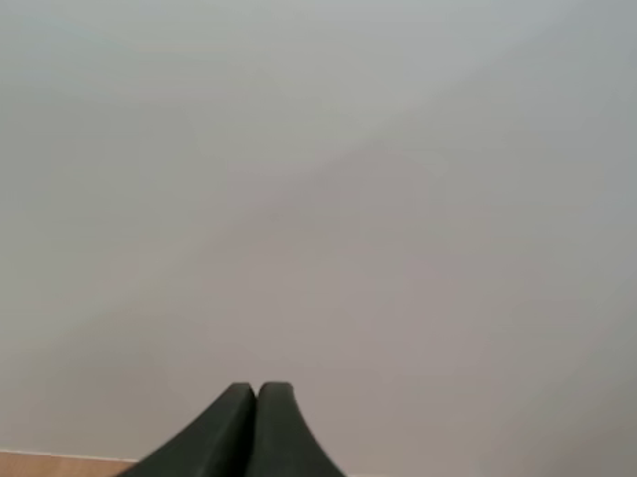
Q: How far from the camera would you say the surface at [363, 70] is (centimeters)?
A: 34.0 cm
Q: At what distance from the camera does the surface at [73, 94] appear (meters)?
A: 0.352 m
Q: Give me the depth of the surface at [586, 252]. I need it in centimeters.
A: 39.2 cm
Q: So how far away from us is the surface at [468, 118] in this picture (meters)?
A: 0.351 m
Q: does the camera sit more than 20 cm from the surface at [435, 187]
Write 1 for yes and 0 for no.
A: 1
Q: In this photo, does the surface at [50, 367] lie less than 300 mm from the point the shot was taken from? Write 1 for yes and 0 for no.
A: 0
